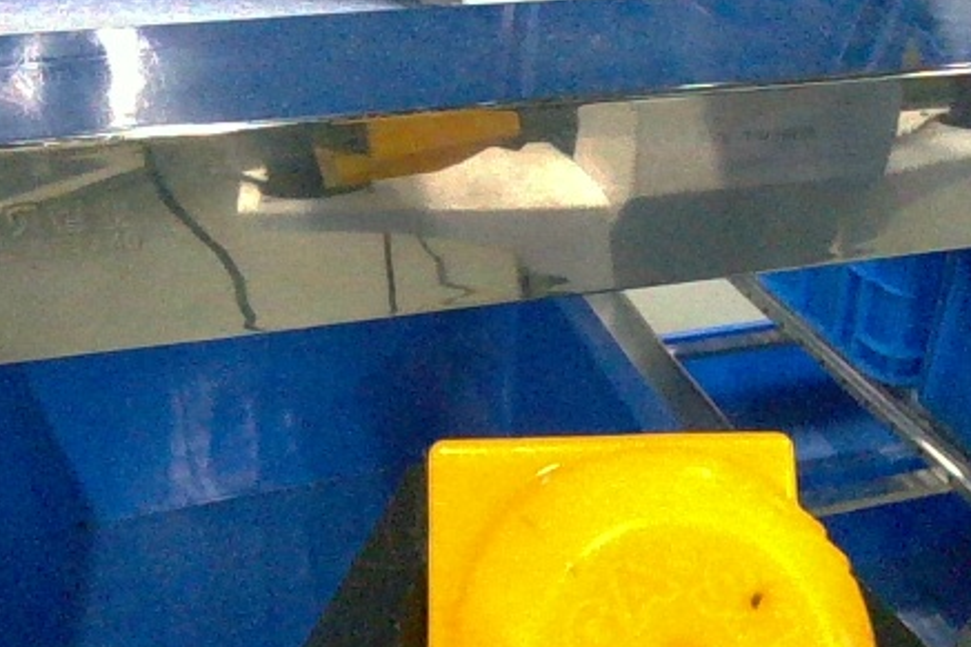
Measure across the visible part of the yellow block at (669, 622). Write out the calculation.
True span ≈ 3.3 cm
Opposite edges: (427, 622), (869, 622)
Span in pixels = 869 - 427 = 442 px
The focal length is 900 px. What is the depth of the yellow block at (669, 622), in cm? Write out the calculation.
Distance from the camera = focal length * true span / span in pixels = 900 * 3.3 / 442 = 6.7 cm
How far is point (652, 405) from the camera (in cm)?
43.3
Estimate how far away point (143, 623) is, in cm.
54.0
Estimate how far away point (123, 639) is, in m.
0.530
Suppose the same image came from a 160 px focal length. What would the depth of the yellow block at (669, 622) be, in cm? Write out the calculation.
Distance from the camera = focal length * true span / span in pixels = 160 * 3.3 / 442 = 1.2 cm
